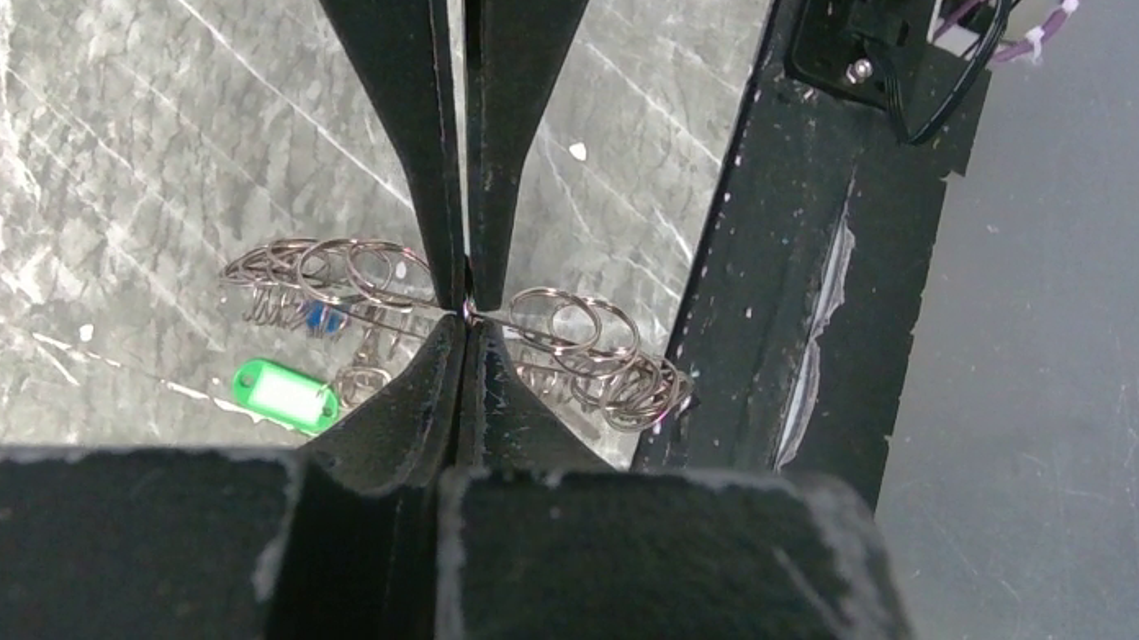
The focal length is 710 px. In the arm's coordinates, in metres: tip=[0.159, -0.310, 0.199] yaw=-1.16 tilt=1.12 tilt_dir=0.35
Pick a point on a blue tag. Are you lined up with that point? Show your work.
Blue tag: pixel (321, 320)
Where the gripper would land if lowered straight down: (440, 379)
Gap right in the image ≈ -0.056 m
Gap up in the image ≈ 0.025 m
Image right, in the arm's axes = (cos(yaw), sin(yaw)) = (cos(-1.16), sin(-1.16)) = (0.399, -0.917)
Image up, in the arm's axes = (-sin(yaw), cos(yaw)) = (0.917, 0.399)
Move = gap right × image right + gap up × image up = -0.056 × (0.399, -0.917) + 0.025 × (0.917, 0.399) = (0.001, 0.061) m
Goal = tip + move = (0.159, -0.310) + (0.001, 0.061) = (0.160, -0.249) m
Distance to move = √(0.001² + 0.061²) = 0.061 m
Lined up (within 0.02 m)? 0.061 ≥ 0.02, so no
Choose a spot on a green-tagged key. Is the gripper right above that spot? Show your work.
Green-tagged key: pixel (283, 393)
Where the gripper would land if lowered straight down: (440, 379)
Gap right in the image ≈ -0.070 m
Gap up in the image ≈ -0.008 m
Image right, in the arm's axes = (cos(yaw), sin(yaw)) = (cos(-1.16), sin(-1.16)) = (0.399, -0.917)
Image up, in the arm's axes = (-sin(yaw), cos(yaw)) = (0.917, 0.399)
Move = gap right × image right + gap up × image up = -0.070 × (0.399, -0.917) + (-0.008) × (0.917, 0.399) = (-0.035, 0.061) m
Goal = tip + move = (0.159, -0.310) + (-0.035, 0.061) = (0.124, -0.249) m
Distance to move = √((-0.035)² + 0.061²) = 0.070 m
Lined up (within 0.02 m)? 0.070 ≥ 0.02, so no
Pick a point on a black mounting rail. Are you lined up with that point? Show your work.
Black mounting rail: pixel (774, 262)
Where the gripper would land if lowered straight down: (440, 379)
Gap right in the image ≈ 0.167 m
Gap up in the image ≈ 0.059 m
Image right, in the arm's axes = (cos(yaw), sin(yaw)) = (cos(-1.16), sin(-1.16)) = (0.399, -0.917)
Image up, in the arm's axes = (-sin(yaw), cos(yaw)) = (0.917, 0.399)
Move = gap right × image right + gap up × image up = 0.167 × (0.399, -0.917) + 0.059 × (0.917, 0.399) = (0.121, -0.130) m
Goal = tip + move = (0.159, -0.310) + (0.121, -0.130) = (0.280, -0.440) m
Distance to move = √(0.121² + (-0.130)²) = 0.178 m
Lined up (within 0.02 m)? 0.178 ≥ 0.02, so no
